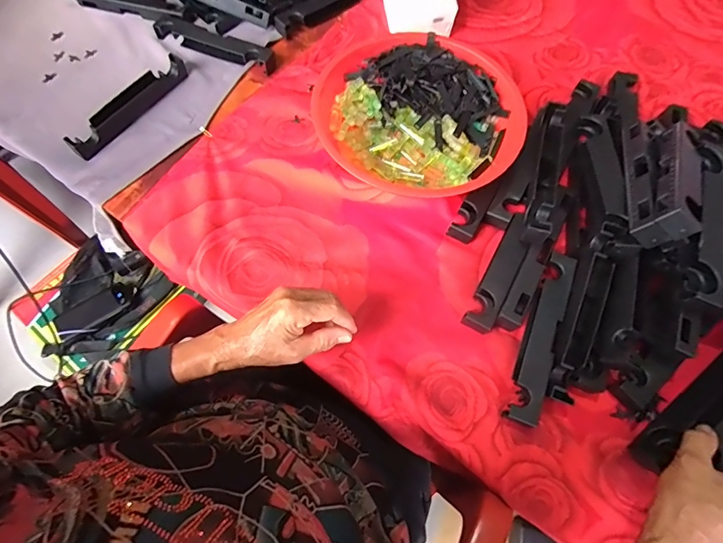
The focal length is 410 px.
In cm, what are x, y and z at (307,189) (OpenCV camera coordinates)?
(-7.1, -10.6, 52.6)

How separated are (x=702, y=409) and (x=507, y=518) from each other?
0.214 meters

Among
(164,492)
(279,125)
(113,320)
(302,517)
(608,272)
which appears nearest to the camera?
(164,492)

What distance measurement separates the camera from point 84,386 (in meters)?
0.352

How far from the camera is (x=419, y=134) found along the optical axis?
1.784 feet

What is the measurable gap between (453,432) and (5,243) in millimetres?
1331

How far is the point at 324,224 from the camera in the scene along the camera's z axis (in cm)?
51.4

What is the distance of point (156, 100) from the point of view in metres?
0.579

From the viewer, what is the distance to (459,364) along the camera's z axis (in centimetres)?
46.1

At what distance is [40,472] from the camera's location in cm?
25.4

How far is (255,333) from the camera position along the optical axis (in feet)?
1.196

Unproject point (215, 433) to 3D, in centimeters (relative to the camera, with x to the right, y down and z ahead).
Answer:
(-12.7, 14.0, 34.4)

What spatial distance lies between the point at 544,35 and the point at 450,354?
1.797 feet

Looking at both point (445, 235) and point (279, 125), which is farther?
point (279, 125)

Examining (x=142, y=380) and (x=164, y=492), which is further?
(x=142, y=380)

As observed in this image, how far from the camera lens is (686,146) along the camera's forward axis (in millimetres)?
489

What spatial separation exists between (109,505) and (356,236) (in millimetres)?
358

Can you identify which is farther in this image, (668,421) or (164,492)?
(668,421)

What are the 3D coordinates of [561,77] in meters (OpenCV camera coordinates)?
(0.294, -0.289, 0.629)

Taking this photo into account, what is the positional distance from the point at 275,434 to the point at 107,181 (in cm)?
40.5

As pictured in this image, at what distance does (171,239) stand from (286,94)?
0.275 metres

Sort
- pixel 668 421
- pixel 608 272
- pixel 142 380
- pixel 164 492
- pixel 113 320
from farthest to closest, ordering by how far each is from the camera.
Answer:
pixel 113 320
pixel 608 272
pixel 668 421
pixel 142 380
pixel 164 492

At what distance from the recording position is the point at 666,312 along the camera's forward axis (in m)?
0.476
